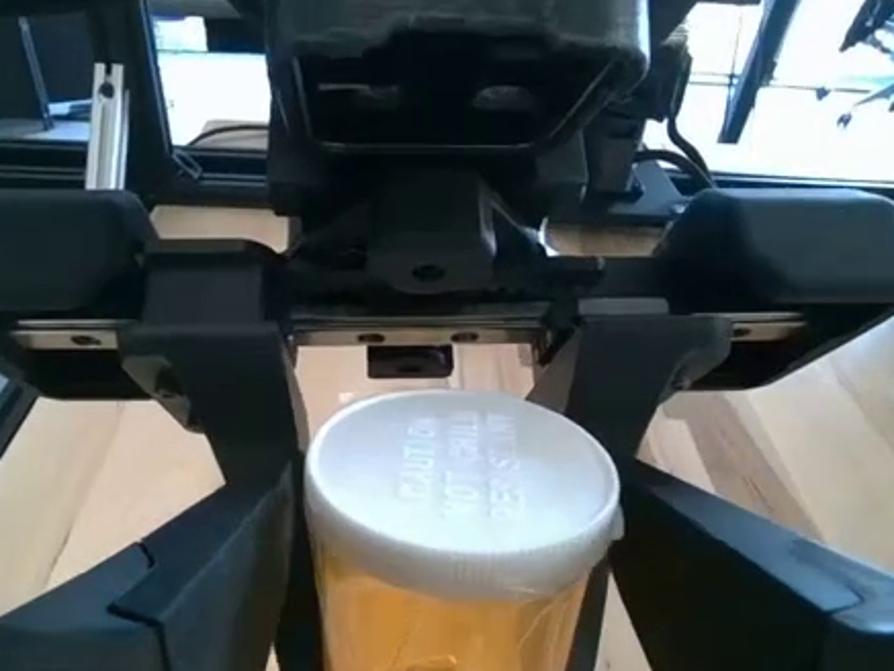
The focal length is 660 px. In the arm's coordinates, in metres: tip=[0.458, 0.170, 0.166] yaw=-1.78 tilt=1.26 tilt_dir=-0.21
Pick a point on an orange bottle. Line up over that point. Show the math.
Orange bottle: pixel (451, 584)
Where the gripper would land: (454, 481)
Error right in the image ~ -0.003 m
Error up in the image ~ -0.026 m
Image right, in the arm's axes = (cos(yaw), sin(yaw)) = (cos(-1.78), sin(-1.78)) = (-0.208, -0.978)
Image up, in the arm's axes = (-sin(yaw), cos(yaw)) = (0.978, -0.208)
Move = error right * image right + error up * image up = -0.003 * (-0.208, -0.978) + (-0.026) * (0.978, -0.208) = (-0.025, 0.008) m
New position = tip + move = (0.458, 0.170) + (-0.025, 0.008) = (0.433, 0.178) m
Distance to move = sqrt((-0.025)**2 + 0.008**2) = 0.026 m
Already lined up (within 0.02 m)? 0.026 >= 0.02, so no
